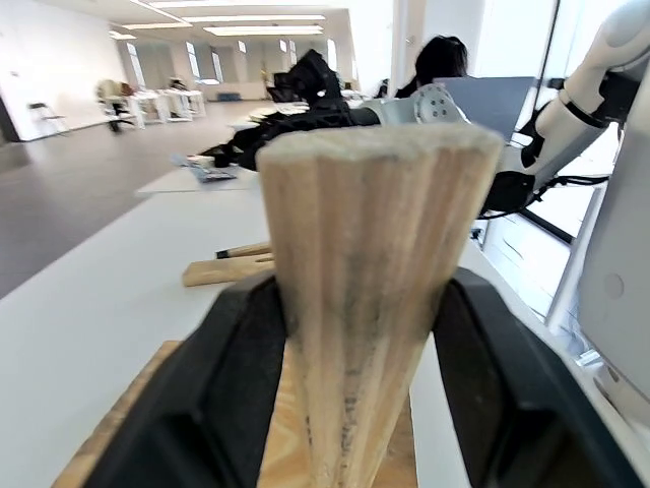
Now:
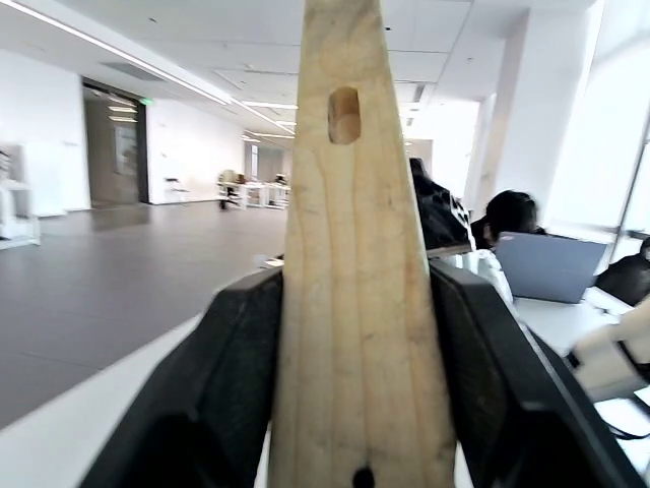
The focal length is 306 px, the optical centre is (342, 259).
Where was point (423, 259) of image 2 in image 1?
moved
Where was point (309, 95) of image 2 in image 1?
out of view
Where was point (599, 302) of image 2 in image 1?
[522, 139]
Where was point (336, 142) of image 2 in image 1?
out of view
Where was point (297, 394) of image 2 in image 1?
moved
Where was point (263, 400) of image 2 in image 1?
on the gripper
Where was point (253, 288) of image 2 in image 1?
on the gripper
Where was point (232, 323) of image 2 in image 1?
on the gripper
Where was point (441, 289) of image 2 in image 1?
on the gripper
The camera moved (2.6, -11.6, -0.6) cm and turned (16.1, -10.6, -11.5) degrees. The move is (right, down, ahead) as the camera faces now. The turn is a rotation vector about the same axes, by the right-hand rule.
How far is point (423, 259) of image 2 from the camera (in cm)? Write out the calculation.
Match in image 1: it moved, so can't triangulate
Depth ≈ 7.8 cm
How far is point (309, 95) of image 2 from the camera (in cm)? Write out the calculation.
Match in image 1: out of view, so can't triangulate
Depth ≈ 10.1 cm
